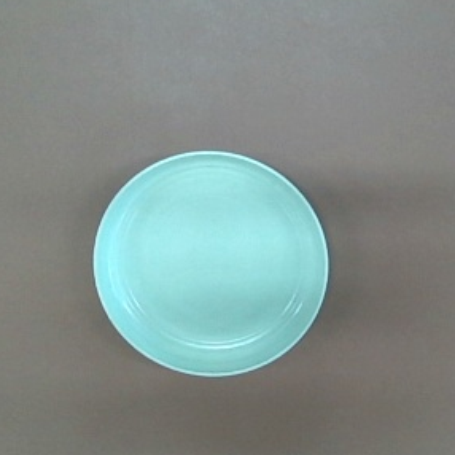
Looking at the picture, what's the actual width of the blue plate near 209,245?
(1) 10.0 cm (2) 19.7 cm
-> (2) 19.7 cm
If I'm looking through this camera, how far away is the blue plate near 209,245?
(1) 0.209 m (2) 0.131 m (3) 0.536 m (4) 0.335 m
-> (3) 0.536 m
